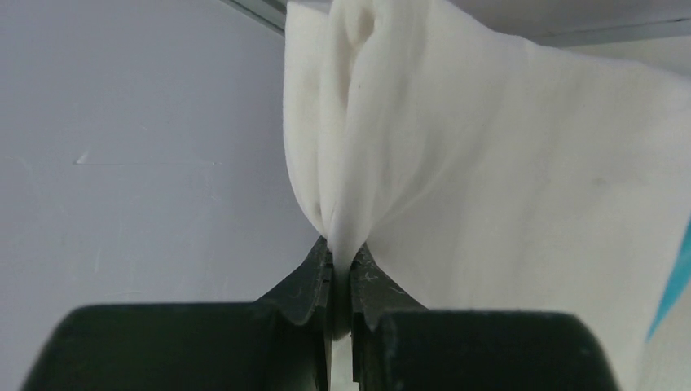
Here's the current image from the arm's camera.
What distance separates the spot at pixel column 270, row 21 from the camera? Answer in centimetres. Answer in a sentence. Relative to the camera, the spot at pixel column 270, row 21 sits at a depth of 36.7 centimetres.
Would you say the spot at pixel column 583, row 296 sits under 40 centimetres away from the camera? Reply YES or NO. YES
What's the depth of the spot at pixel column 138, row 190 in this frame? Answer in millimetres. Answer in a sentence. Looking through the camera, the spot at pixel column 138, row 190 is about 320 millimetres away.
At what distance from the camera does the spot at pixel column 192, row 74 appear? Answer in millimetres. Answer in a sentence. The camera is separated from the spot at pixel column 192, row 74 by 331 millimetres.
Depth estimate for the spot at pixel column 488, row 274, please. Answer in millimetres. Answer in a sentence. Measured from the camera, the spot at pixel column 488, row 274 is 230 millimetres away.
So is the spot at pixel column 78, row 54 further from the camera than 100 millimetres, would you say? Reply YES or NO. YES
